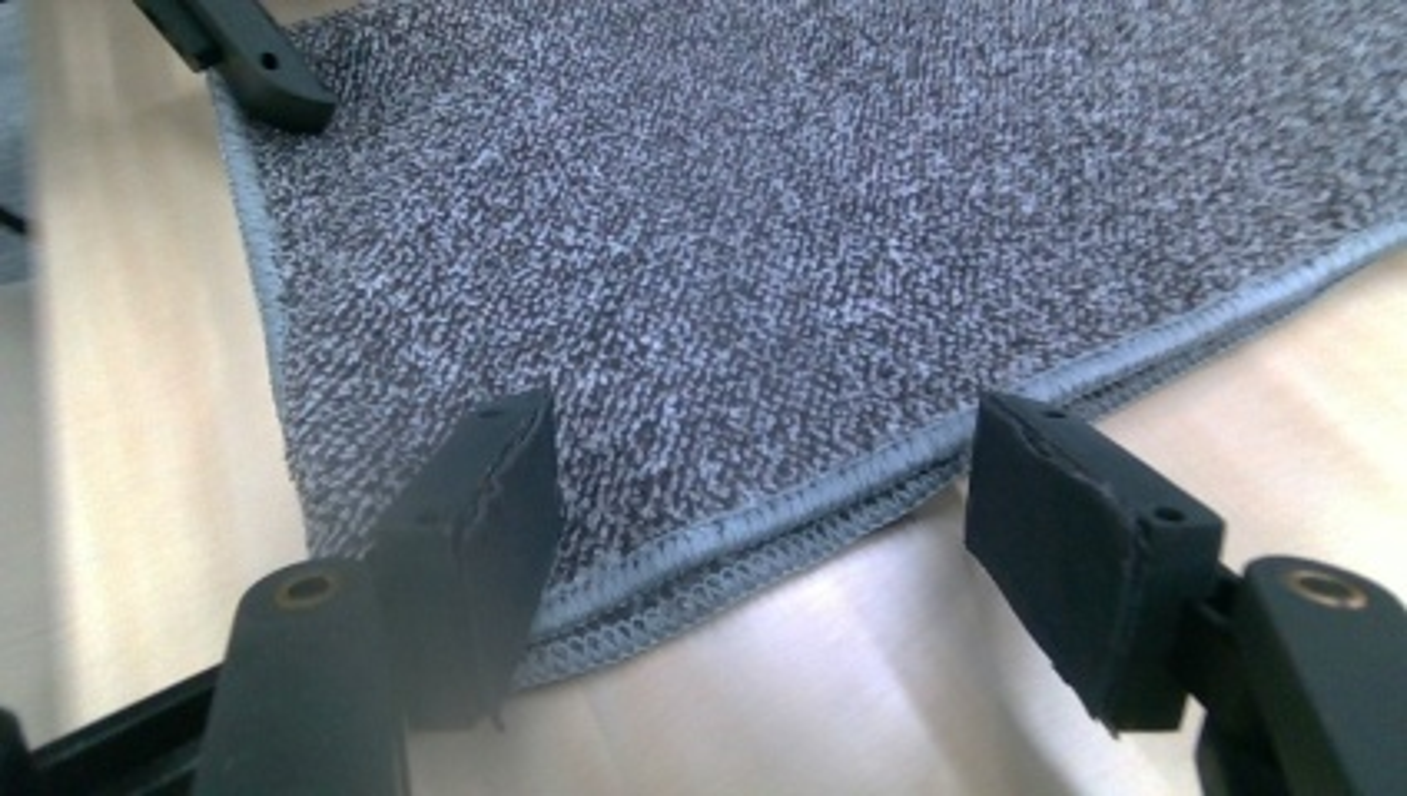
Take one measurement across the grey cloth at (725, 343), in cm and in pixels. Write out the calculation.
Physical span ~ 15.9 cm
Opposite edges: (270, 343), (1229, 343)
Span in pixels = 1229 - 270 = 959 px
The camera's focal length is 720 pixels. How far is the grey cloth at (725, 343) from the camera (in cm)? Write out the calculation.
Depth = focal length * physical span / span in pixels = 720 * 15.9 / 959 = 11.9 cm
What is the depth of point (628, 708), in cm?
9.7
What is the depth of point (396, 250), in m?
0.12
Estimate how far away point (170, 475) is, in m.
0.12
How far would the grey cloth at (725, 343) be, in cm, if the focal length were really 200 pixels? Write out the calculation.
Depth = focal length * physical span / span in pixels = 200 * 15.9 / 959 = 3.3 cm
